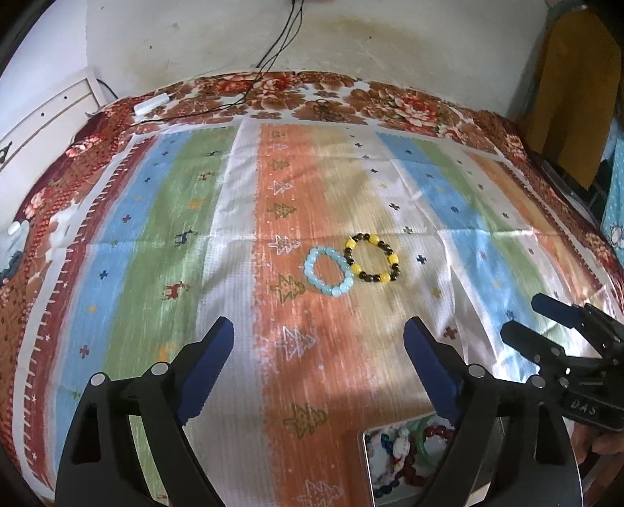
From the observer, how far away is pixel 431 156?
0.57m

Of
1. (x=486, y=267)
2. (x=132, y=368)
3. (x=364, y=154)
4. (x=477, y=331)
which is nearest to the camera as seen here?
(x=132, y=368)

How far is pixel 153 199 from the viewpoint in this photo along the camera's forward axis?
357mm

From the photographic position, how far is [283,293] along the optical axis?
0.28 meters

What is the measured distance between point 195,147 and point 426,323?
562 mm

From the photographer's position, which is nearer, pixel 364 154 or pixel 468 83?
pixel 364 154

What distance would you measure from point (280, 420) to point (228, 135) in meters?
0.58

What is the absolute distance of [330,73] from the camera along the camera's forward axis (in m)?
0.75

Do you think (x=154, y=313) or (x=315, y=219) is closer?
(x=154, y=313)

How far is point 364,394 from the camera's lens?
0.688ft

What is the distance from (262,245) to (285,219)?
0.192ft

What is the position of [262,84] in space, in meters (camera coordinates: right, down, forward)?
(-0.184, -0.612, 0.723)

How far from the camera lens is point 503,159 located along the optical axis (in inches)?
28.59

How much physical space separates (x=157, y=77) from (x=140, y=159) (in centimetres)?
59.1

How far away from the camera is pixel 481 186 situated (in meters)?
0.52

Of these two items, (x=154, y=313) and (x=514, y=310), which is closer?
(x=154, y=313)

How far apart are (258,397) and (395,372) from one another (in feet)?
0.46

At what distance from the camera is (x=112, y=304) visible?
0.755ft

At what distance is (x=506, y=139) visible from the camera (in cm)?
74.9

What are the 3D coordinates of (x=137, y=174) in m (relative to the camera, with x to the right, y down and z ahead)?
(-0.374, -0.170, 0.406)

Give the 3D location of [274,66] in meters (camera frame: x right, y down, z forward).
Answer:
(-0.149, -0.716, 0.730)

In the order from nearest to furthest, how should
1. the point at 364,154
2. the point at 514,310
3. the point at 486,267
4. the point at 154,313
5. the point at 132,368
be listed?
the point at 132,368 < the point at 154,313 < the point at 514,310 < the point at 486,267 < the point at 364,154

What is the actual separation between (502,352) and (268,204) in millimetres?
410
